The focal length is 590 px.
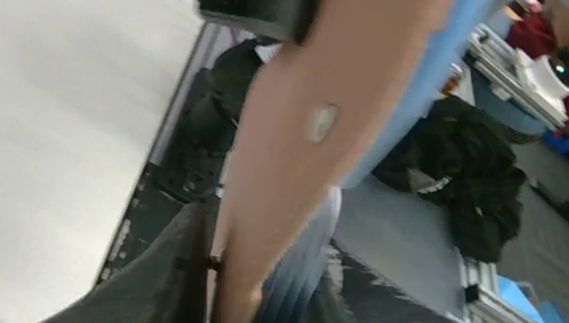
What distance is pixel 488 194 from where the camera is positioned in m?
0.945

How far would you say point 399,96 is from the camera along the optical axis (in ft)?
0.205

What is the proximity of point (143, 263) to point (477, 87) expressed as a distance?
4.683ft

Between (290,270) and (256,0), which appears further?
(256,0)

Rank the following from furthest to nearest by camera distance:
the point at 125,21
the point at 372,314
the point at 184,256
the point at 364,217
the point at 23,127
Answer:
1. the point at 364,217
2. the point at 125,21
3. the point at 23,127
4. the point at 184,256
5. the point at 372,314

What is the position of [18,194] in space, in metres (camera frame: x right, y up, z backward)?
(-0.232, -0.028, -0.503)

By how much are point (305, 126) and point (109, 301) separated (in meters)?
0.039

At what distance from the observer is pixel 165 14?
753 mm

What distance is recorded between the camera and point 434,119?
3.028ft

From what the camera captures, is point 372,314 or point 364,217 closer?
point 372,314

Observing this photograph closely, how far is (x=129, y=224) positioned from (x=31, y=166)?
105mm

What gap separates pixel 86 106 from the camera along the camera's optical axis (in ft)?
1.955

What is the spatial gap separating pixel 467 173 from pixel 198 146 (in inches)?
18.68

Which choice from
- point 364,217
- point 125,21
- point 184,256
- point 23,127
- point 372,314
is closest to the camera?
point 372,314

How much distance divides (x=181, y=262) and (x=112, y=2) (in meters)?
0.661

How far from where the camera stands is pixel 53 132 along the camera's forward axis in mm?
556

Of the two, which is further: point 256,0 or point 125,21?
point 125,21

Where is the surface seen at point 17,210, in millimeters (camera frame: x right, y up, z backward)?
(-230, -42, -495)

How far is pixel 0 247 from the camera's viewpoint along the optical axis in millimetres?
472

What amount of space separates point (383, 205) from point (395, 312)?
0.788 metres

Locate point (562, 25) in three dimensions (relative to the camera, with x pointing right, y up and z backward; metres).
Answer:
(0.489, 0.241, -1.047)

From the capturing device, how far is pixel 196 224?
121 millimetres

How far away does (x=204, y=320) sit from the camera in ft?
0.374
